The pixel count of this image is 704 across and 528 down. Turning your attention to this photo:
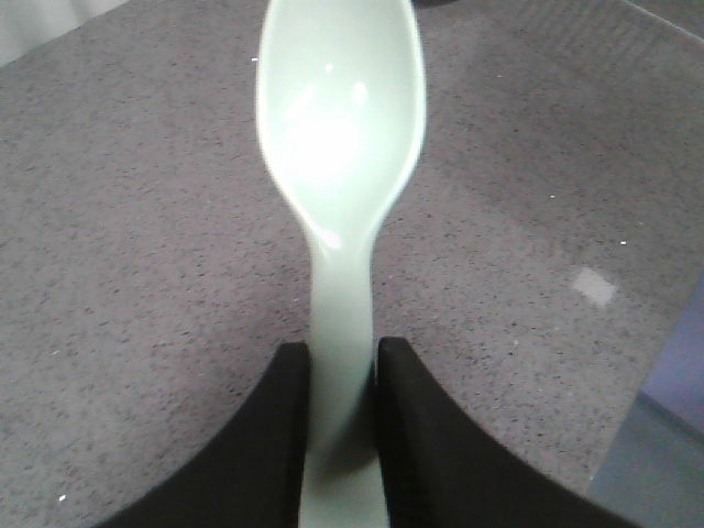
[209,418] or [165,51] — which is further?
[165,51]

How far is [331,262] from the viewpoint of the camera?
0.12 metres

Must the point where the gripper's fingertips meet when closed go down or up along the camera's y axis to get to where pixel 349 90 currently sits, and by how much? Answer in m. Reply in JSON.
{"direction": "up", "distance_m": 0.064}

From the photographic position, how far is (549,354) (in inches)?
16.00

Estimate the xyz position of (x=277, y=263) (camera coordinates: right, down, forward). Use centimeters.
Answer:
(-5.1, 2.0, 43.4)

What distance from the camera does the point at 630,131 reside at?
551 mm

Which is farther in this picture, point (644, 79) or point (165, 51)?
point (644, 79)

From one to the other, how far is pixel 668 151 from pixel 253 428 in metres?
0.58

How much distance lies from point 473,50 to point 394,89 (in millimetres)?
514

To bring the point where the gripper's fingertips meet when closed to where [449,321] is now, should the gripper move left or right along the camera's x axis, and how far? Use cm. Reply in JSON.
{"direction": "right", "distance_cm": 8.3}

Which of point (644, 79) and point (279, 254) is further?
point (644, 79)

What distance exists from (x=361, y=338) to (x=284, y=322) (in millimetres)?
299

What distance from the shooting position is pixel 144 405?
0.37m

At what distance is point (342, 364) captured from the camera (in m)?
0.11

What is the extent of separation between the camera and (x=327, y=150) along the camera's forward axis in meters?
0.13

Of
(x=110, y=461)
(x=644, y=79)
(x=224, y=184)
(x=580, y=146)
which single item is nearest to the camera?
(x=110, y=461)

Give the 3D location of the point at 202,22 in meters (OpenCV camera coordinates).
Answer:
(-0.145, -0.226, 0.575)

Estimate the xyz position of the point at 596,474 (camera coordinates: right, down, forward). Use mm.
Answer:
(168, 155, 362)

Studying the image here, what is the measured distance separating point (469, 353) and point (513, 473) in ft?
1.14

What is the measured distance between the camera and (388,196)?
0.398ft

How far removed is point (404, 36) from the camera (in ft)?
0.41

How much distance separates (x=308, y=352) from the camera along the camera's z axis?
110 mm

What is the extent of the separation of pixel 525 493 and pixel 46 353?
1.281 feet

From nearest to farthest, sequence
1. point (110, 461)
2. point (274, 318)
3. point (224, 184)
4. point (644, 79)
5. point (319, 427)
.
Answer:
point (319, 427) → point (110, 461) → point (274, 318) → point (224, 184) → point (644, 79)

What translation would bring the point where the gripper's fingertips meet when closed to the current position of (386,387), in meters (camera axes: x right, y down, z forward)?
(0.008, -0.003, -0.020)

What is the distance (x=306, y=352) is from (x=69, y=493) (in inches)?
11.99

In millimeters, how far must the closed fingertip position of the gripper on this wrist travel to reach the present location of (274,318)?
293
